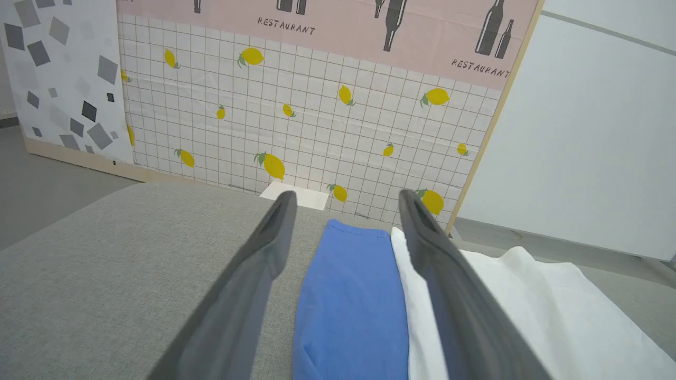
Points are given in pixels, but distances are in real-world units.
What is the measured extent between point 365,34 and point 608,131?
40.30 inches

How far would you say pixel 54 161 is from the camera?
111.8cm

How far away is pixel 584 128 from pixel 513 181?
1.051ft

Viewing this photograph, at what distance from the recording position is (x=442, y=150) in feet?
2.88

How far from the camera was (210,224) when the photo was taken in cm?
36.9

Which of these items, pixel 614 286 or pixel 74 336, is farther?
pixel 614 286

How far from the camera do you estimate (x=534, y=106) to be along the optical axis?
964mm

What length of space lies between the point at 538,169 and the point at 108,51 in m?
1.69

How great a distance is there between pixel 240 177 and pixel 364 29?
0.68 metres

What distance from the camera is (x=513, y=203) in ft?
3.68

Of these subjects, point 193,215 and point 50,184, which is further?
point 50,184

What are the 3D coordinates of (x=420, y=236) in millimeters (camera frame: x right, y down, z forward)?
(37, 24, 112)

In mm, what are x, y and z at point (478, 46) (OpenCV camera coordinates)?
(417, -394, 752)

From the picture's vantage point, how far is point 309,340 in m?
0.23

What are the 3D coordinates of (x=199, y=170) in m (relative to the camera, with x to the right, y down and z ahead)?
(-0.540, -0.039, 1.028)

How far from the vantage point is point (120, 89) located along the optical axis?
0.92 metres

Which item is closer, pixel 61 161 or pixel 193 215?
pixel 193 215

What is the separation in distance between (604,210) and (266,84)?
1.50 m

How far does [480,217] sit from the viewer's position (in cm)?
116.5

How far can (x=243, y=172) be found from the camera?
1006mm

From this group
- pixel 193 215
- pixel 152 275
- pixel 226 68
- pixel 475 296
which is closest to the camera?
pixel 475 296

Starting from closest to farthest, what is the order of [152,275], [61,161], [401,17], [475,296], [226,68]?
[475,296]
[152,275]
[401,17]
[226,68]
[61,161]

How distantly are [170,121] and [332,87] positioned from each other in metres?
0.62
